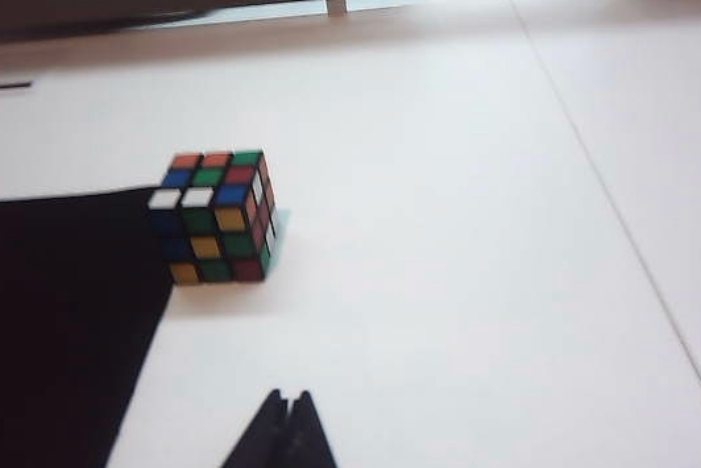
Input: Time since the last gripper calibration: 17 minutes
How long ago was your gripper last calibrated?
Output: My gripper was last calibrated 17 minutes ago.
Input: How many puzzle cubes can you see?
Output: I can see one puzzle cube.
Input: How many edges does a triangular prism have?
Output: Nine edges
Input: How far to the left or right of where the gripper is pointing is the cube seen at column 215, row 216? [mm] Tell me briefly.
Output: 69 mm to the left to line up with the cube seen at column 215, row 216.
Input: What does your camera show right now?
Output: A scrambled Rubik's cube sits on a white surface at the edge of a flat black area, with the dark tips of my gripper at the bottom.
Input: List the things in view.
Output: Rubik's cube, white surface, black area, gripper tips
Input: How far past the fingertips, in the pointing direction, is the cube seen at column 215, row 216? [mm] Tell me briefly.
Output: About 209 mm along the axis.
